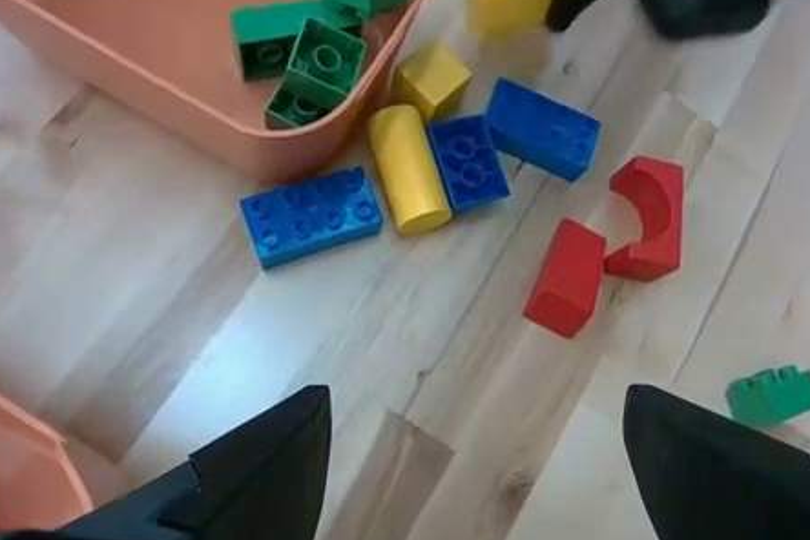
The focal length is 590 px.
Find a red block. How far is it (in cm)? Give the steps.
Pixel: (562, 296)
Endpoints: (542, 268), (596, 289)
Size in the image = √((596 - 542)² + (289 - 268)²) = 58 px
True size ≈ 3.1 cm
Depth = focal length · true size / size in the image = 590 · 3.1 / 58 = 31.5 cm
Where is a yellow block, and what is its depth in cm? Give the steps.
Pixel: (413, 186)
Endpoints: (388, 106), (426, 230)
Size in the image = √((426 - 388)² + (230 - 106)²) = 130 px
True size ≈ 6.6 cm
Depth = focal length · true size / size in the image = 590 · 6.6 / 130 = 30.0 cm
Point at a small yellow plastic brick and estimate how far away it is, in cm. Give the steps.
Pixel: (433, 75)
Endpoints: (407, 57), (455, 105)
Size in the image = √((455 - 407)² + (105 - 57)²) = 68 px
True size ≈ 3.5 cm
Depth = focal length · true size / size in the image = 590 · 3.5 / 68 = 30.4 cm
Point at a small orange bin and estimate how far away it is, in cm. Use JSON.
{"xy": [134, 30], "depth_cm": 31.2}
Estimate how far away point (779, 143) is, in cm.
37.9
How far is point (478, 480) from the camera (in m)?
0.30
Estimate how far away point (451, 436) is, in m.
0.30
